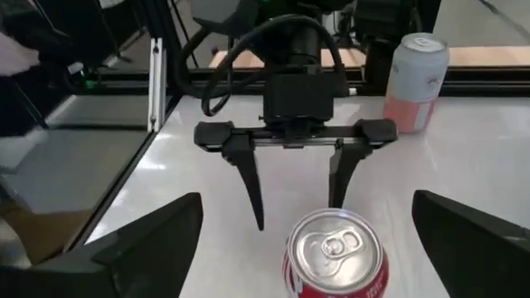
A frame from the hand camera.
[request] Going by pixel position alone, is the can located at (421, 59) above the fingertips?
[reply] Yes.
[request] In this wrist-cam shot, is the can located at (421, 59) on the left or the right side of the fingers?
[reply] Right.
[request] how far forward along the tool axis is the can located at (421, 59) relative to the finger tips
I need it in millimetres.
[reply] About 267 mm.
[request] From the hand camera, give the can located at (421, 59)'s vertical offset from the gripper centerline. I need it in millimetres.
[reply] 46 mm up.
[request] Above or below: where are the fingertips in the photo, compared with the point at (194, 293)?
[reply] Above.
